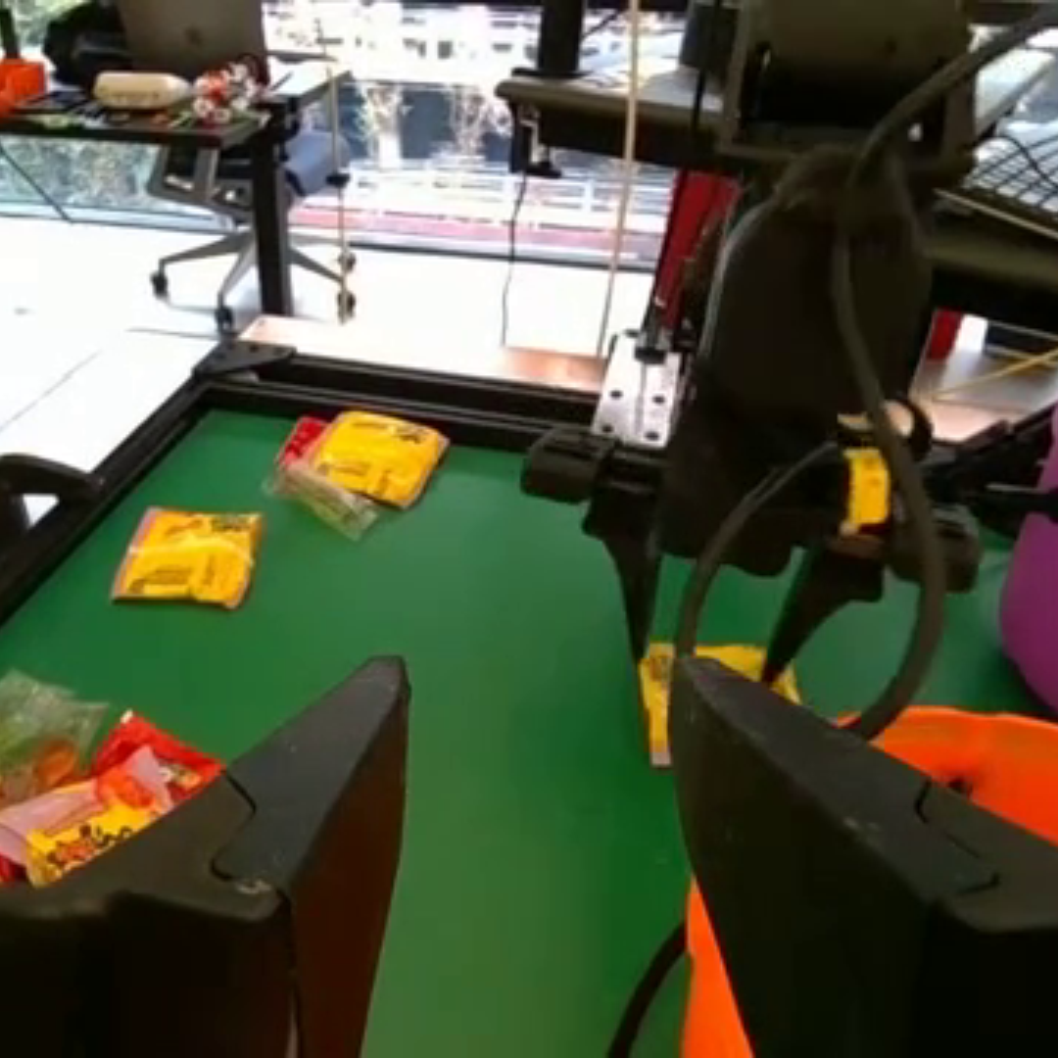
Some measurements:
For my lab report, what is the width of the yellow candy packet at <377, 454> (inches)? That'd be about 3.0 in.
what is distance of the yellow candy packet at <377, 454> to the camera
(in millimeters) Roughly 623 mm.
